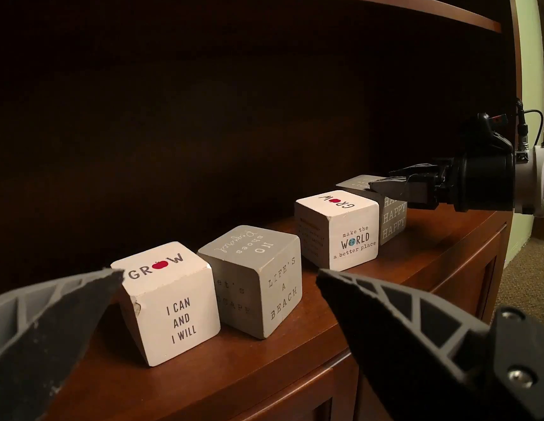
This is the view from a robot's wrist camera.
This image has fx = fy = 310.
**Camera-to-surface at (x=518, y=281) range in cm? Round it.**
131

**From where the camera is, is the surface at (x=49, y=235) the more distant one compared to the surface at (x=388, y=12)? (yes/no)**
yes

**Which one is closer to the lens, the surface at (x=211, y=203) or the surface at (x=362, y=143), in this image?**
surface at (x=211, y=203)

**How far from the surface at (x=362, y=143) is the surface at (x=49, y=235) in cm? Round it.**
64

